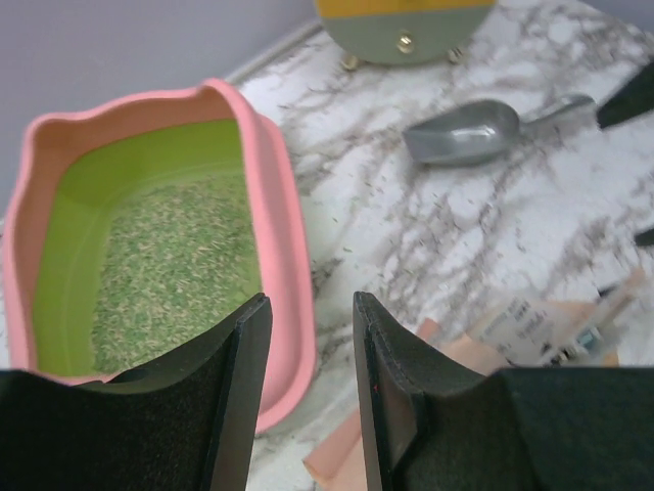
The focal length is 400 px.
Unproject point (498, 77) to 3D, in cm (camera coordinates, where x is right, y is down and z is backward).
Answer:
(23.6, -24.5, -56.0)

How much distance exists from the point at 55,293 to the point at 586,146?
63.8 centimetres

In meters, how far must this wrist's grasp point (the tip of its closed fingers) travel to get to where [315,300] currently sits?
0.301

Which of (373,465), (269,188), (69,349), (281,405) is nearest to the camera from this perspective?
(373,465)

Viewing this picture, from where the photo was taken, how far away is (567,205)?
0.464 m

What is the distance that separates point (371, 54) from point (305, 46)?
135 millimetres

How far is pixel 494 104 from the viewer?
0.492 meters

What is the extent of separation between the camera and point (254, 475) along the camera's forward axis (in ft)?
1.243

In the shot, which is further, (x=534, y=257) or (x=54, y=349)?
(x=534, y=257)

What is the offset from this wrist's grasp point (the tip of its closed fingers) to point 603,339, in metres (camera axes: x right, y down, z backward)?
(0.180, 0.037, -0.102)

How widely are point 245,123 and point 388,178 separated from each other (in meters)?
0.201

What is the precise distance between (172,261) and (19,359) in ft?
0.567

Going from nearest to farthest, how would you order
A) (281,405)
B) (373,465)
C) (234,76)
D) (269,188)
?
(373,465) < (281,405) < (269,188) < (234,76)

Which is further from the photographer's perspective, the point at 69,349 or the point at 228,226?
the point at 228,226

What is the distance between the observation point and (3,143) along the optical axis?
1.609 feet

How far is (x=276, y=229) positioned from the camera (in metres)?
0.351

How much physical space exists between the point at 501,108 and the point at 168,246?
439mm

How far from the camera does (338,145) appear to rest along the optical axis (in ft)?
1.766

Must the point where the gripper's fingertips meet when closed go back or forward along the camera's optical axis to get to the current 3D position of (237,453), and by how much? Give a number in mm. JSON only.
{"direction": "back", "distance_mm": 55}

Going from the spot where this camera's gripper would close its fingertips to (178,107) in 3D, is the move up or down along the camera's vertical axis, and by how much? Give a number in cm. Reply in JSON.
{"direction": "up", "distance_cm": 17.3}

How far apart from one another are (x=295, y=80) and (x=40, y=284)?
0.429 meters

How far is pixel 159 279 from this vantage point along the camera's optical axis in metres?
0.462

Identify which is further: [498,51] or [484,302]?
[498,51]

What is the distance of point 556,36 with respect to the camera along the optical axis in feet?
1.911

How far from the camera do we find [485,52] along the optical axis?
1.915ft

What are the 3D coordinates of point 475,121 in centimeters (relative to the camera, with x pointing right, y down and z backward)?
(18.5, -16.5, -50.9)

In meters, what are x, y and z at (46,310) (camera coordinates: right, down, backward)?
(-0.282, 0.059, -0.394)
